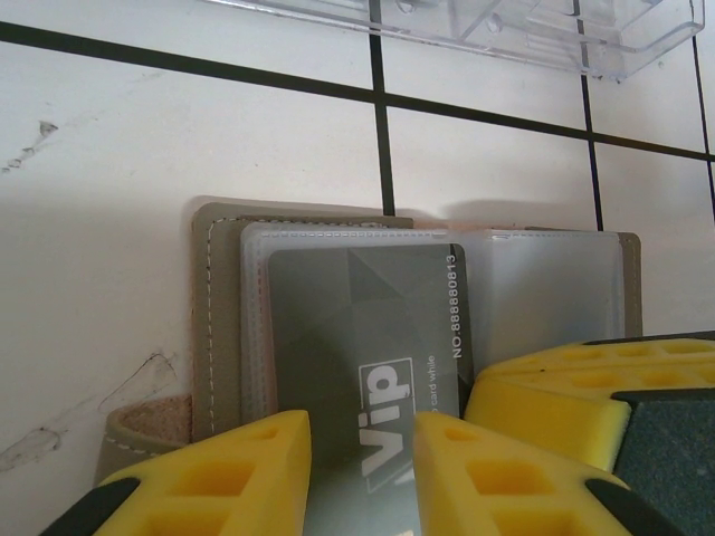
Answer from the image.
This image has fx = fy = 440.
- Estimate the distance between the camera and the tray located at (536,34).
- 16.3 centimetres
- Distance of the spot at (238,208) from the lens?
- 10.2 centimetres
- I want the depth gap: how far behind the spot at (314,83) is the spot at (521,176)?
- 3.6 centimetres
- Report the depth value at the holder located at (218,324).
- 9.7 centimetres
- Which of the spot at (121,341) and the spot at (320,70) is the camera farther from?
- The spot at (320,70)
- Quick one: depth of the spot at (304,161)?
- 11.2 centimetres
